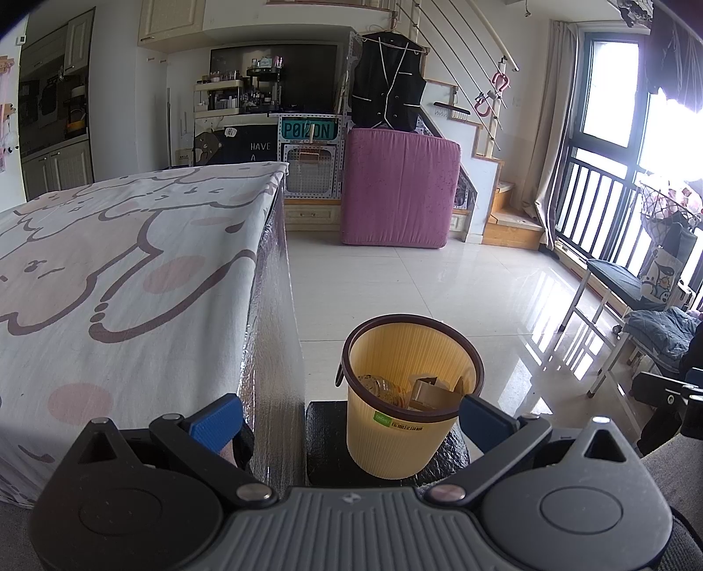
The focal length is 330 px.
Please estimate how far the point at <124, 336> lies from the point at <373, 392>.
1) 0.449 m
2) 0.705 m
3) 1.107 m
1
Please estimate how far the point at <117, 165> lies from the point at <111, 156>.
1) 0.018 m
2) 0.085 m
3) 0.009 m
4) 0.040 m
2
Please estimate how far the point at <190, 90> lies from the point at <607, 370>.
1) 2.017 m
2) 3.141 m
2
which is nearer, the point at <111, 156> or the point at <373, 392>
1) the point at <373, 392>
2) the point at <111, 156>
1
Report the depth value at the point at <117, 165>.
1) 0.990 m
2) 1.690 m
2
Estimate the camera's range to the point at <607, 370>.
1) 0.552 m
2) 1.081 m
2
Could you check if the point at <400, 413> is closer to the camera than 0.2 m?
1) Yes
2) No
2
